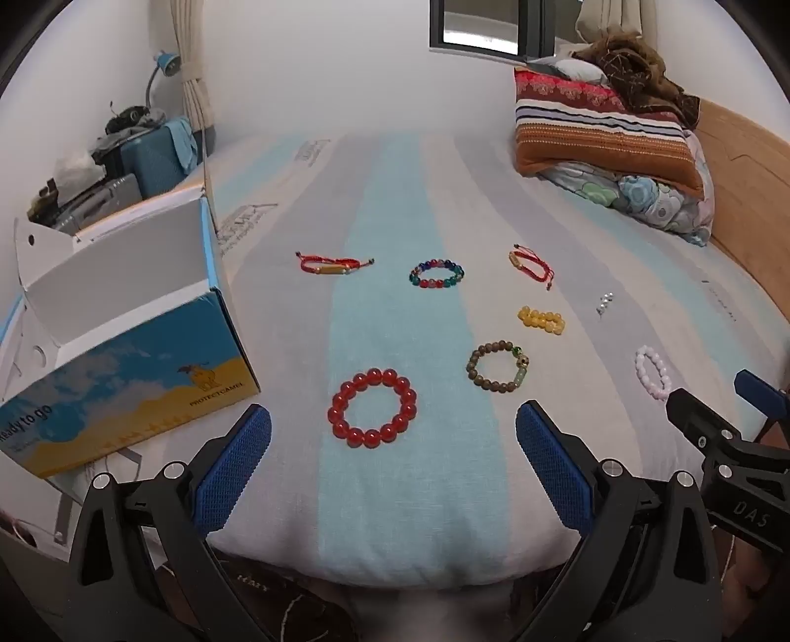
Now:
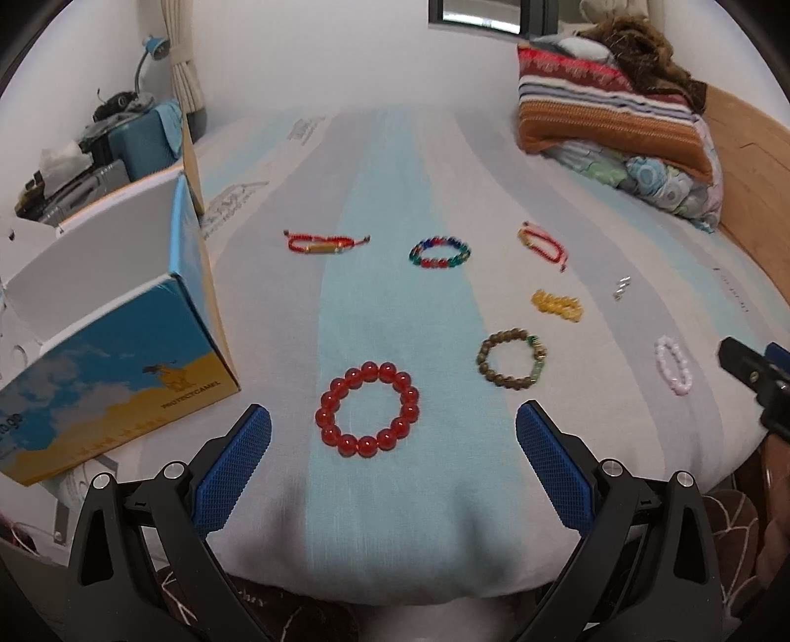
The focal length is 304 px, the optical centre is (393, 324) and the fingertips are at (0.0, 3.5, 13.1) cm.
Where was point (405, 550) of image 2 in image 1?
[405, 534]
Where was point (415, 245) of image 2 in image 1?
[415, 267]
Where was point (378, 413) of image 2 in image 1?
[381, 411]
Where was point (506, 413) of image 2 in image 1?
[492, 413]
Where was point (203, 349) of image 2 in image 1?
[232, 353]
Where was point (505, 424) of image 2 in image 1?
[491, 423]
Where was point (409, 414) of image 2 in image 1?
[407, 411]
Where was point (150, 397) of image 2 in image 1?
[180, 395]
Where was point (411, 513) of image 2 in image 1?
[409, 499]
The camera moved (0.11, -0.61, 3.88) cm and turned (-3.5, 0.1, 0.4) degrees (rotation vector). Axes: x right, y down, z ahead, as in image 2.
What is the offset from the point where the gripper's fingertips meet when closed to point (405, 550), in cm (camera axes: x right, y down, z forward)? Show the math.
In image 1: (405, 534)
Lens distortion: too large to triangulate
Depth by eye: about 14.7 cm
Right of the camera: about 0.8 cm
Down from the camera: about 13.7 cm
Offset = (right, down, depth) - fingertips = (0.8, 13.7, 14.7) - (0.0, 3.5, 13.1) = (0.8, 10.2, 1.6) cm
Is that point where the fingertips would close? no
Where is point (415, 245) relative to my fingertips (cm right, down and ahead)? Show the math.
In image 1: (415, 267)
Lens distortion: small
With the camera's turn undone = (415, 267) rotated by (3.5, -0.1, -0.4) degrees = (414, 247)
Parallax in y = 247 - 245 = 2 px, too small to triangulate
Depth by eye: about 34.4 cm
Right of the camera: about 2.6 cm
Down from the camera: about -9.2 cm
Offset = (right, down, depth) - fingertips = (2.6, -9.2, 34.4) - (0.0, 3.5, 13.1) = (2.6, -12.7, 21.3) cm
Is that point where the fingertips would close? no
